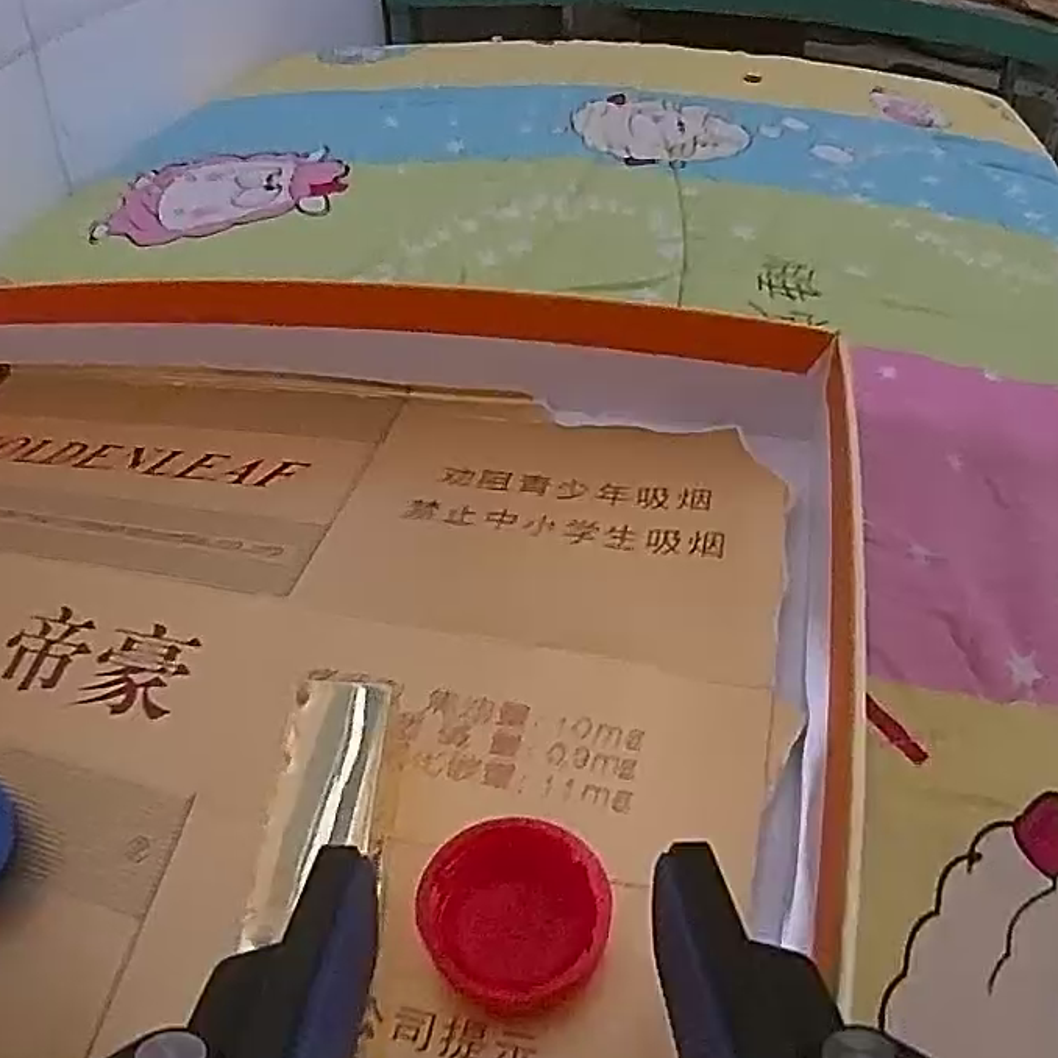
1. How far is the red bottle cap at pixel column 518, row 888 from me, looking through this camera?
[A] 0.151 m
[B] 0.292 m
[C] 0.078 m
A
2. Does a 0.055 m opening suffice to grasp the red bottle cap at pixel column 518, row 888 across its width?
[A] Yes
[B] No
A
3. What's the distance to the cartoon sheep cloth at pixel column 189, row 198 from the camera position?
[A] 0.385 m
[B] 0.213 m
A
